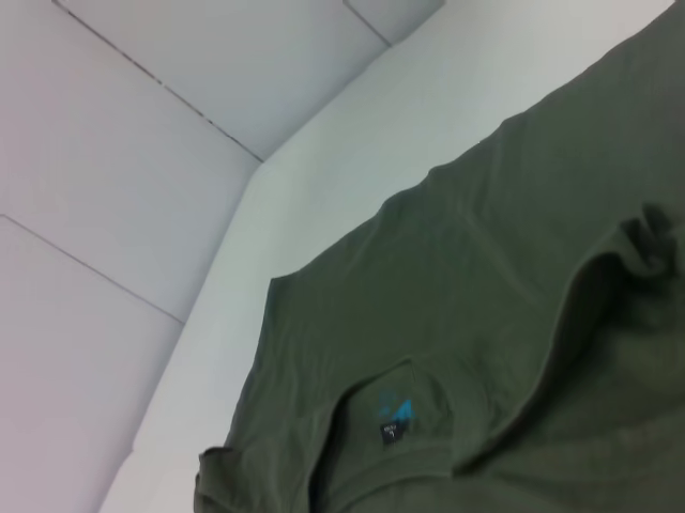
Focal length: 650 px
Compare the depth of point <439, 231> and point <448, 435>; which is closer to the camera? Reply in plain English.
Between point <439, 231> and point <448, 435>, the one that comes first in depth is point <448, 435>.

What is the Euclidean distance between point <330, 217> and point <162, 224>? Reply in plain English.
From point <330, 217> to point <162, 224> it is 41.4 cm.

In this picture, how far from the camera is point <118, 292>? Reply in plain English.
The distance from the camera to point <118, 292> is 99.7 cm.

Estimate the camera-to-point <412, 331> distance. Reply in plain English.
Point <412, 331> is at a depth of 50.0 cm.

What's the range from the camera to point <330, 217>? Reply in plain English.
Seen from the camera, point <330, 217> lies at a depth of 79.2 cm.

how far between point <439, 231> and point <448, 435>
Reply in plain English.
The real-world distance between point <439, 231> and point <448, 435> is approximately 20.6 cm.

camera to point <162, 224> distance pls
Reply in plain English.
The camera sees point <162, 224> at a depth of 108.7 cm.

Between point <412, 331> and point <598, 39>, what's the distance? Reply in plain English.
Between point <412, 331> and point <598, 39>, the distance is 28.5 cm.

